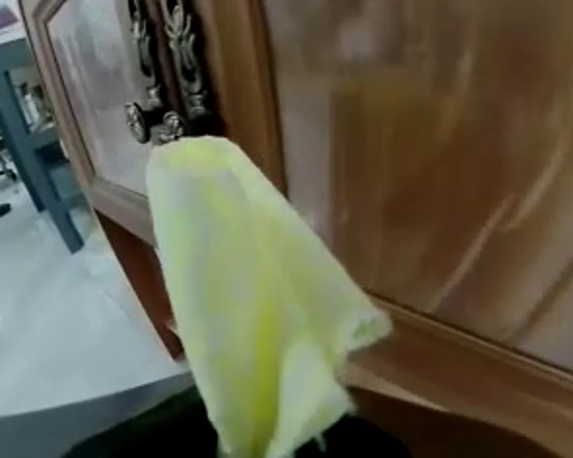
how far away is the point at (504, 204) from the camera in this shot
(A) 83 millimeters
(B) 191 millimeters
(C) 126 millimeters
(A) 83 millimeters
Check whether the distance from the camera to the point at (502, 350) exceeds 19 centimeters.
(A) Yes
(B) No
(B) No
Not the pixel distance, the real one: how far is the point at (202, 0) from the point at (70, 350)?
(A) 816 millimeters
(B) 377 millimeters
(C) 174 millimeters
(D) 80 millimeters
(A) 816 millimeters
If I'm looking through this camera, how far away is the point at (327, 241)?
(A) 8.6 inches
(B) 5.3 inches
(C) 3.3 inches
(B) 5.3 inches
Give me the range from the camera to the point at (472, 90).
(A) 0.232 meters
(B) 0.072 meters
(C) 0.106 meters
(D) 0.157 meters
(B) 0.072 meters
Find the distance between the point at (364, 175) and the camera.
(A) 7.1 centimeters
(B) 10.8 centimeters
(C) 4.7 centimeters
(B) 10.8 centimeters
